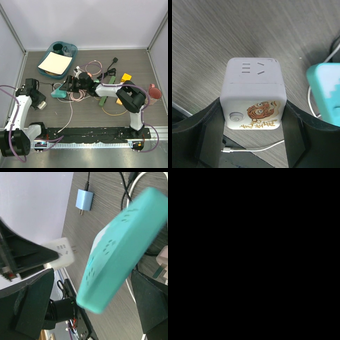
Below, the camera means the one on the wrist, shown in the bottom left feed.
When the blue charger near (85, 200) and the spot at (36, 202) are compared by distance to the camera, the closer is the blue charger near (85, 200).
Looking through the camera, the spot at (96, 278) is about 133 millimeters away.
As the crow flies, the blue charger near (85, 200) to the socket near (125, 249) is 236 millimeters.
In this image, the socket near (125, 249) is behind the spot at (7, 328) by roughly 45 millimeters.
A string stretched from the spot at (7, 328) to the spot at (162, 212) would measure 134 millimeters.
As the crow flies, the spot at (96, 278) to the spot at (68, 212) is 381 millimeters.
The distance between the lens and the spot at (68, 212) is 468 millimeters.
